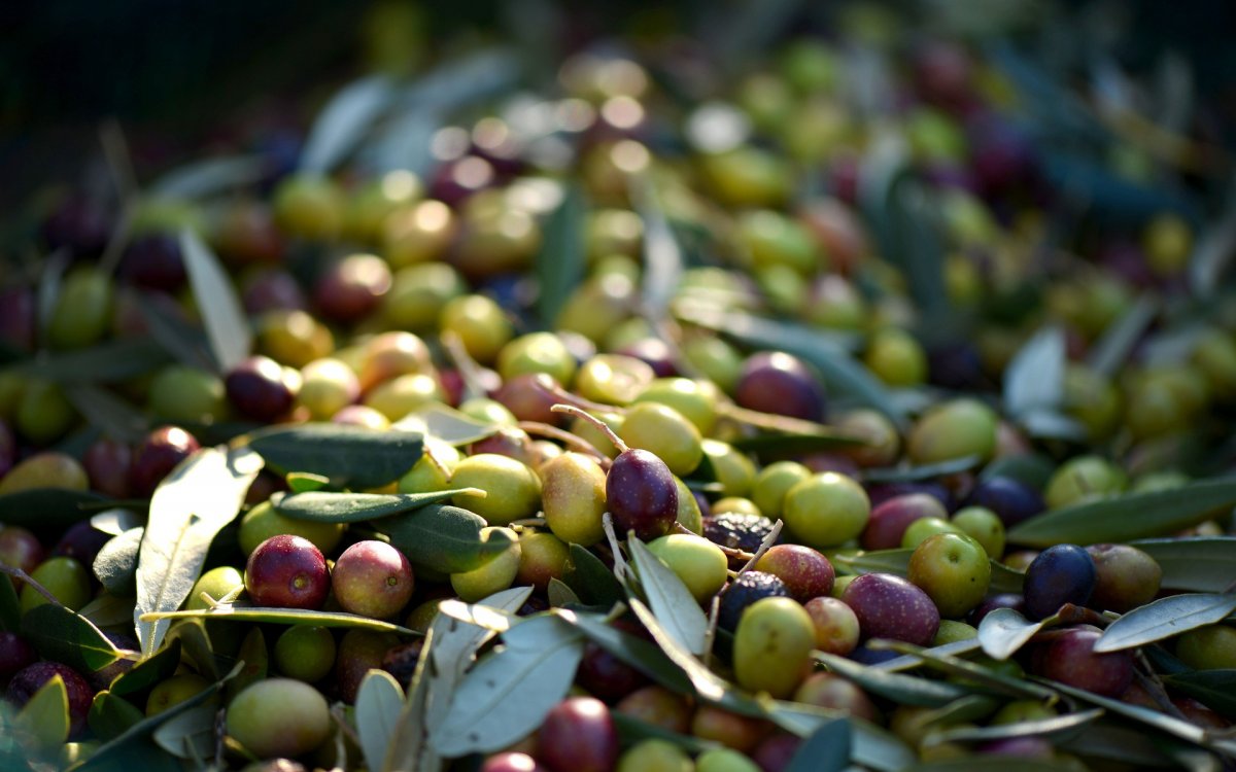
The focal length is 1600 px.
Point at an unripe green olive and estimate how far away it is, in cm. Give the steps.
Location: (499, 487)
Endpoints: (455, 471), (540, 502)
Span in pixels = √((540 - 455)² + (502 - 471)²) = 90 px
Actual span ≈ 2.0 cm
Distance from the camera = focal length · actual span / span in pixels = 1600 · 2.0 / 90 = 35.6 cm
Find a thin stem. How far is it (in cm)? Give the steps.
Location: (593, 422)
Endpoints: (558, 402), (629, 447)
Span in pixels = √((629 - 558)² + (447 - 402)²) = 84 px
Actual span ≈ 1.9 cm
Distance from the camera = focal length · actual span / span in pixels = 1600 · 1.9 / 84 = 36.2 cm
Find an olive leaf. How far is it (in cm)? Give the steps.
Location: (278, 618)
Endpoints: (142, 616), (414, 630)
Span in pixels = √((414 - 142)² + (630 - 616)²) = 272 px
Actual span ≈ 5.7 cm
Distance from the camera = focal length · actual span / span in pixels = 1600 · 5.7 / 272 = 33.5 cm
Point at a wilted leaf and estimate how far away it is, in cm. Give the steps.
Location: (185, 531)
Endpoints: (143, 653), (230, 450)
Span in pixels = √((230 - 143)² + (653 - 450)²) = 221 px
Actual span ≈ 5.0 cm
Distance from the camera = focal length · actual span / span in pixels = 1600 · 5.0 / 221 = 36.2 cm
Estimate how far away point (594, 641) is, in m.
0.331
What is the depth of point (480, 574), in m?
0.343
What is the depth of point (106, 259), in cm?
48.4
